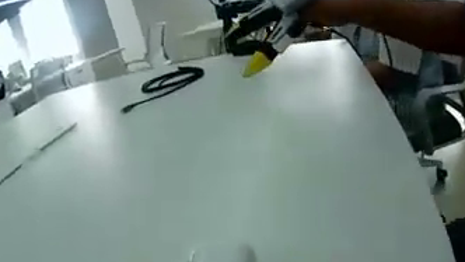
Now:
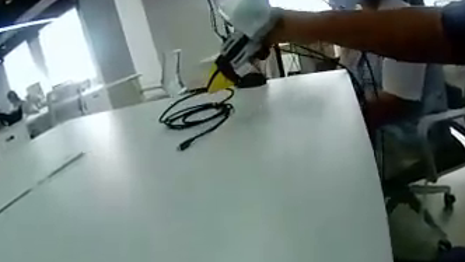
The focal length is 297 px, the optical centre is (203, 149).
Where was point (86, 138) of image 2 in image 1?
[72, 111]
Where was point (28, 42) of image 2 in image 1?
[9, 20]
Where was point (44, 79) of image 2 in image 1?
[25, 56]
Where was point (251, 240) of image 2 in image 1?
[285, 210]
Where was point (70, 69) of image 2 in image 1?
[51, 45]
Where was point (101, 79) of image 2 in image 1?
[84, 54]
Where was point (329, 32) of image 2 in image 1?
moved
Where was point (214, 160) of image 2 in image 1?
[224, 126]
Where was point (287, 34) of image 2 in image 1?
moved
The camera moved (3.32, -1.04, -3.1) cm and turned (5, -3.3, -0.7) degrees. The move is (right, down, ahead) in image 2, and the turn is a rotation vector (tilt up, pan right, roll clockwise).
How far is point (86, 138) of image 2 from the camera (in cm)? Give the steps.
In image 1: (72, 111)
Lens distortion: too large to triangulate
Depth by eye ≈ 80.1 cm
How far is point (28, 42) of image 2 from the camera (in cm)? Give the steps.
In image 1: (9, 20)
Lens distortion: too large to triangulate
Depth by eye ≈ 574.4 cm
